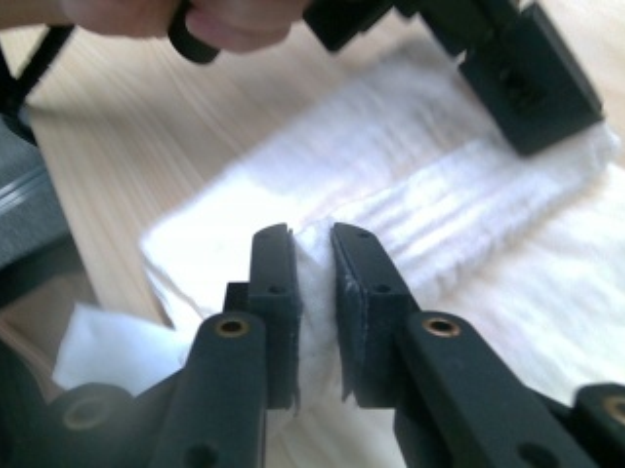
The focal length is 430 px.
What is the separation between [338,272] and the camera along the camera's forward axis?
0.095m

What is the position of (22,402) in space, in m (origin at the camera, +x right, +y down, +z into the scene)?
(-0.154, 0.090, 0.210)

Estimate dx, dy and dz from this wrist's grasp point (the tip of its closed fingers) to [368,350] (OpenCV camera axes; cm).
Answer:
(1.2, 1.4, -3.6)

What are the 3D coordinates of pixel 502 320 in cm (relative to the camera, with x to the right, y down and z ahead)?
(5.9, 2.7, 13.9)

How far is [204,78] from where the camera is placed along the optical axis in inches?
9.20

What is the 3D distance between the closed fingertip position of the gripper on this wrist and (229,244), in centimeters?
6.4

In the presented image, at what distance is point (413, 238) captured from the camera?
145mm

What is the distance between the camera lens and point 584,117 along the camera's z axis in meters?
0.128

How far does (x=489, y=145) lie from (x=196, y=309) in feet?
0.423

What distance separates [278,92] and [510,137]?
0.119 m

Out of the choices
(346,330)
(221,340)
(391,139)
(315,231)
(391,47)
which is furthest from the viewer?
(391,47)

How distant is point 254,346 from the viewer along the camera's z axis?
0.063 m

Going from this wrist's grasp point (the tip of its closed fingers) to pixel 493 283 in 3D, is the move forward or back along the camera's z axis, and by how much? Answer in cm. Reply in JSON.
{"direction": "forward", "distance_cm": 2.3}

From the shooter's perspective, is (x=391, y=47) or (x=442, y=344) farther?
(x=391, y=47)

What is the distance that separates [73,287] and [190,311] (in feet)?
0.582

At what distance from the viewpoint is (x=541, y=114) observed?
13.2cm

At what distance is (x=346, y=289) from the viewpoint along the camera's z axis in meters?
0.087

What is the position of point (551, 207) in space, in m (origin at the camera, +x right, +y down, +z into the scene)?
(0.084, -0.009, 0.157)

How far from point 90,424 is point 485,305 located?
112 millimetres

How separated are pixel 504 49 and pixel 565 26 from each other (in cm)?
11.7

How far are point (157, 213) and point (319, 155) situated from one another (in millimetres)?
77

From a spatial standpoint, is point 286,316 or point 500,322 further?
point 500,322

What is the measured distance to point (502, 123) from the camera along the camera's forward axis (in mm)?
138

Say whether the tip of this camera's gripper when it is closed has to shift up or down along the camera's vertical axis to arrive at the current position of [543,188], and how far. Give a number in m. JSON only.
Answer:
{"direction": "up", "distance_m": 0.023}

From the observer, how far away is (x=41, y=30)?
0.963 feet

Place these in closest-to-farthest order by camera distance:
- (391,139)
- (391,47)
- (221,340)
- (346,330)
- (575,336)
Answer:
(221,340) < (346,330) < (575,336) < (391,139) < (391,47)
